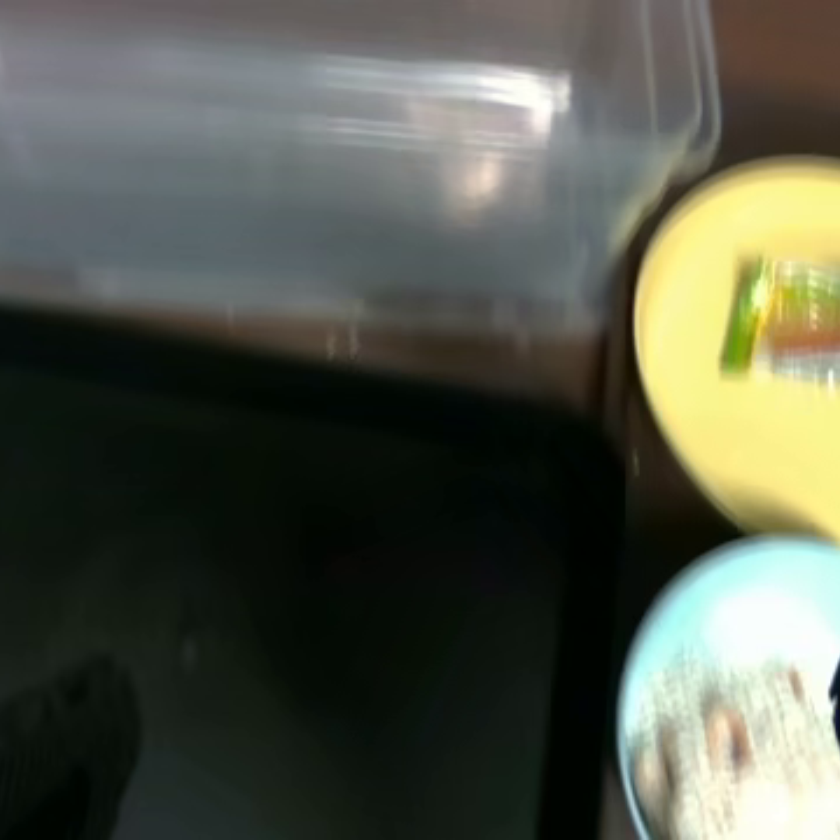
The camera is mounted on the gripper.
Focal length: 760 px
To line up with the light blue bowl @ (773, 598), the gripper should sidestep right.
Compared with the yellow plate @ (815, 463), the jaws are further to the left in the image.
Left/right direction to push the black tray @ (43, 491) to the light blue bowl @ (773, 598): right.
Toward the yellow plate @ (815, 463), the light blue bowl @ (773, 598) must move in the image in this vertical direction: up.
